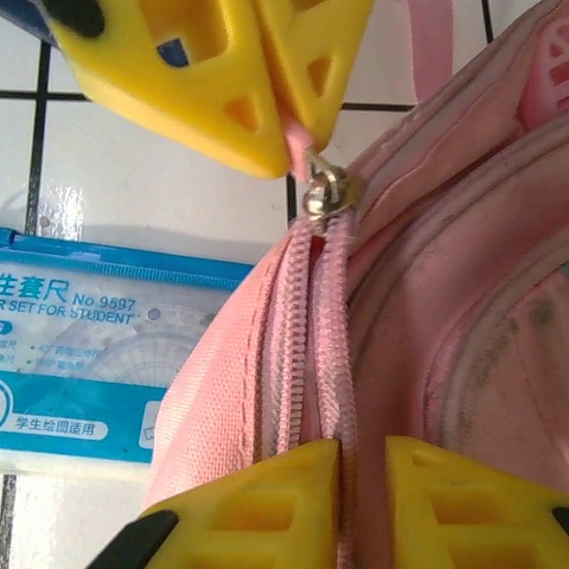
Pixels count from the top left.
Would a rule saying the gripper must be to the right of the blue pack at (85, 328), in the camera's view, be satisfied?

Yes.

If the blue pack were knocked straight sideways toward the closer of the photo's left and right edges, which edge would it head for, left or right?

Left.

